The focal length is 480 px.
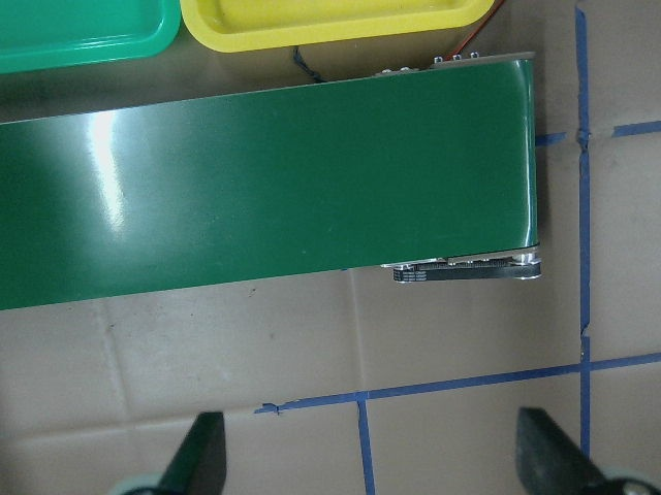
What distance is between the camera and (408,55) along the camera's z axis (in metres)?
0.437

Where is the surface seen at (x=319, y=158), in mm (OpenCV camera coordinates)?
(-14, -69, 380)

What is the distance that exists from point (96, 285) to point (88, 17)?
0.771 ft

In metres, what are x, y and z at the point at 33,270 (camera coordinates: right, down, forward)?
(-0.247, 0.022, 0.388)

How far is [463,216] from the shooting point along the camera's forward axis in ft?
1.291

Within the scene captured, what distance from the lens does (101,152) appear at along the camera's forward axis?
0.372 metres

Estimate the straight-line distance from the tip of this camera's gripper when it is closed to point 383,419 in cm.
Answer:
37.8

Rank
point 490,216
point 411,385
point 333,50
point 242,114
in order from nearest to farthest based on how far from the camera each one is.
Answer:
point 242,114 → point 490,216 → point 333,50 → point 411,385

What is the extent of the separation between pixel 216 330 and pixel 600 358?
1.333ft

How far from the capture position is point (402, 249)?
39.7cm

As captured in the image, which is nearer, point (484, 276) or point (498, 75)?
point (498, 75)

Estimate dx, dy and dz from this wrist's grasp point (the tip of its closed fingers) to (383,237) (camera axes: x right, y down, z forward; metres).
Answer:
(0.028, -0.065, 0.235)

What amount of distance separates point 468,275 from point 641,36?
280 mm

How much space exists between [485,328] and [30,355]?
1.531 ft

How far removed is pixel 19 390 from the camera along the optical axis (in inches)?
19.26

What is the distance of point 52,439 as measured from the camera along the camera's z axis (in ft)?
1.649

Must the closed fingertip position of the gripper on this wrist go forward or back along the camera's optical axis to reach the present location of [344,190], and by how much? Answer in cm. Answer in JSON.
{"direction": "forward", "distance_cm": 22.6}

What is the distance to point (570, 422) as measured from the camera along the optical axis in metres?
0.523

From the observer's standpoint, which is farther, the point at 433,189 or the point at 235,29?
the point at 235,29

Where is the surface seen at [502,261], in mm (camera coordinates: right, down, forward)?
(143, 15, 412)

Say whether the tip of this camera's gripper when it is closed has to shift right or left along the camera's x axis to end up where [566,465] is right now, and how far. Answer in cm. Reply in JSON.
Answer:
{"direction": "right", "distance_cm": 4.4}

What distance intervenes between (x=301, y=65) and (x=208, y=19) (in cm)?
8.7

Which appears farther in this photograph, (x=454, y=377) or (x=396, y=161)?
(x=454, y=377)

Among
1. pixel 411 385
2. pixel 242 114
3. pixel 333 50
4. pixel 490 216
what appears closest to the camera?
pixel 242 114

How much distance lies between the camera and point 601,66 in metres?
0.446

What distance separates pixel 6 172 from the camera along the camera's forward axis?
371 millimetres

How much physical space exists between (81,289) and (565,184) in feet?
1.481
